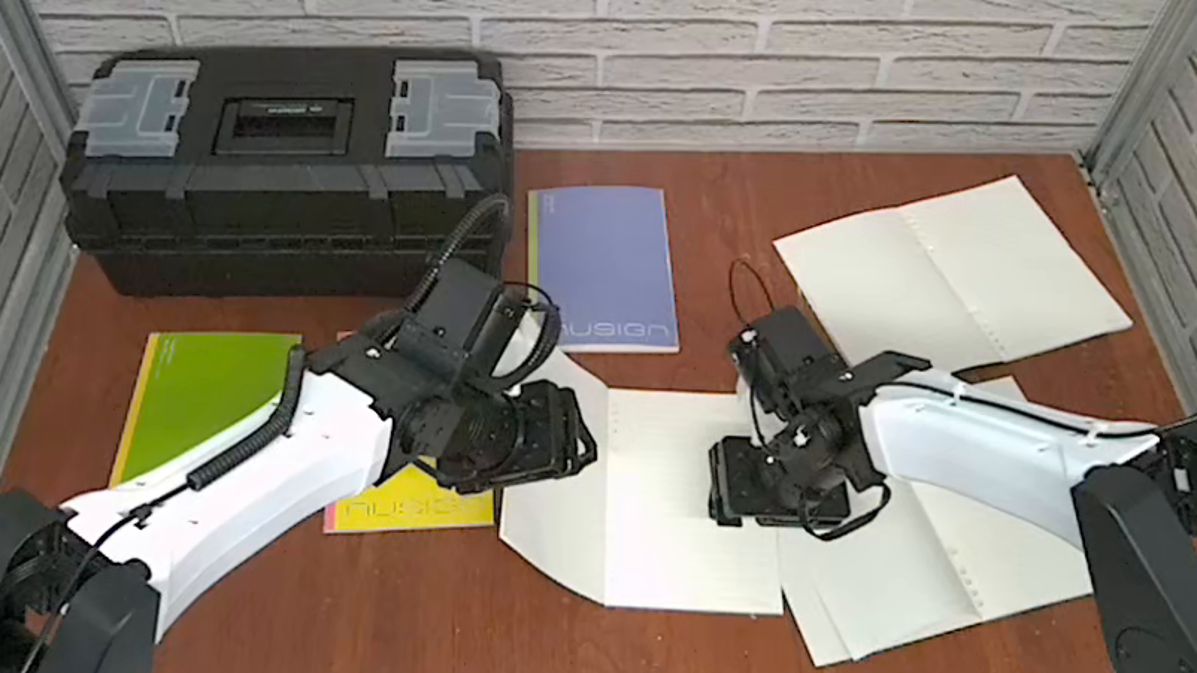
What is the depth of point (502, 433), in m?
0.749
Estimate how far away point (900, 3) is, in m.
1.123
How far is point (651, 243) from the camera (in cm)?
114.9
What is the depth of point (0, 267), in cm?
112.4
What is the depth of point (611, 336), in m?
1.067
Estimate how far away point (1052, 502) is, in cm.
55.0
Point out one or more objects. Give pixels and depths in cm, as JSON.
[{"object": "black plastic toolbox", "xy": [205, 170], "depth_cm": 97.2}]
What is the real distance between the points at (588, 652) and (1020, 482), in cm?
42.2
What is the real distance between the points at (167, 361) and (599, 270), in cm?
43.6
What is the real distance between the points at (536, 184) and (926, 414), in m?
0.625
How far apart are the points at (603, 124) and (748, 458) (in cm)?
50.5
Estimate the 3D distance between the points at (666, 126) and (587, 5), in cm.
18.6
